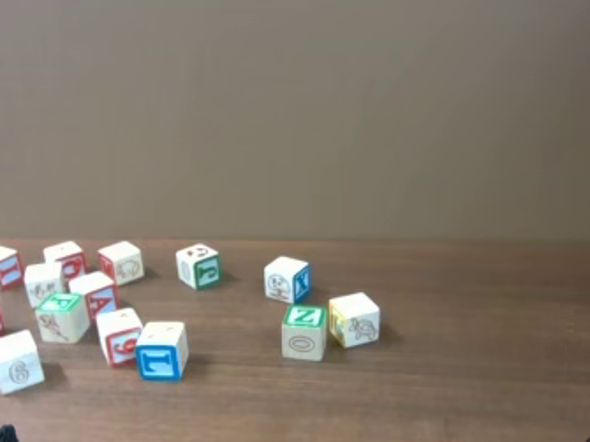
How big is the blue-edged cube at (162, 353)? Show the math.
Physical span ≈ 4.1 cm
Endpoints: (162, 323), (162, 379)
Span in the image = 379 - 323 = 56 px
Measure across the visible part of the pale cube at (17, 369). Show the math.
Physical span ≈ 3.9 cm
Endpoints: (7, 336), (24, 388)
Span in the image = √((24 - 7)² + (388 - 336)²) = 55 px
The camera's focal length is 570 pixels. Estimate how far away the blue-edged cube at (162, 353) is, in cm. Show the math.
Distance from the camera = focal length · physical span / span in the image = 570 · 4.1 / 56 = 41.7 cm
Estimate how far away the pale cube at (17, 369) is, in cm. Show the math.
Distance from the camera = focal length · physical span / span in the image = 570 · 3.9 / 55 = 40.4 cm
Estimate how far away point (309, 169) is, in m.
0.609
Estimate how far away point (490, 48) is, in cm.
54.3
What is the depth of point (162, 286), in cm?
55.0
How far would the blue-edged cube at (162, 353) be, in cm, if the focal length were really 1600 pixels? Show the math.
Distance from the camera = focal length · physical span / span in the image = 1600 · 4.1 / 56 = 117.1 cm
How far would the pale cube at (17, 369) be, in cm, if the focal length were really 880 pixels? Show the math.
Distance from the camera = focal length · physical span / span in the image = 880 · 3.9 / 55 = 62.4 cm
